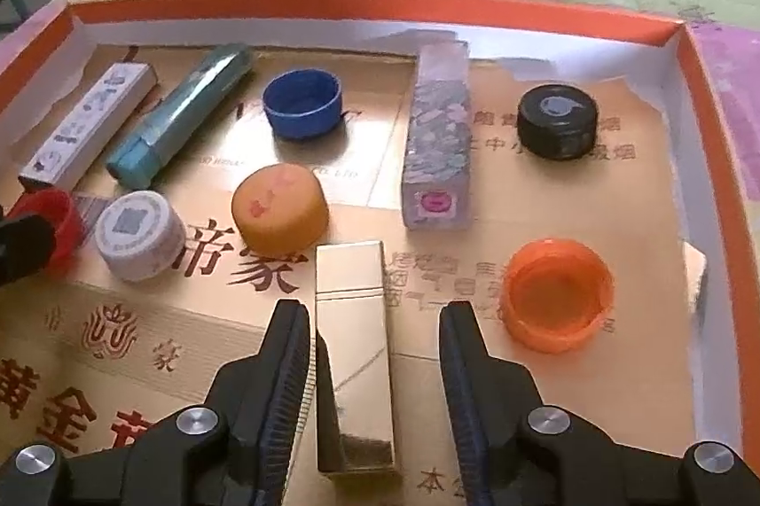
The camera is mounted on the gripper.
[request] Suppose a camera move to centre the black cap at pixel (558, 123) is too large. Which side of centre will the black cap at pixel (558, 123) end up on, left or right?
A: right
B: left
[reply] B
[request] Calling sorted(objects, key=lambda o: o.y) on pixel coordinates with y pointing down, which is first, the black cap at pixel (558, 123) or the orange cap at pixel (558, 291)?
A: the black cap
B: the orange cap
[reply] A
[request] With y pointing up, when moving the mouse from the orange cap at pixel (558, 291) to the black cap at pixel (558, 123), is the vertical offset positive or negative?
A: negative
B: positive
[reply] B
[request] To tow the orange cap at pixel (558, 291) closer to the centre of the photo, which side of it should the rope be tied to, right or left?
A: left
B: right
[reply] A
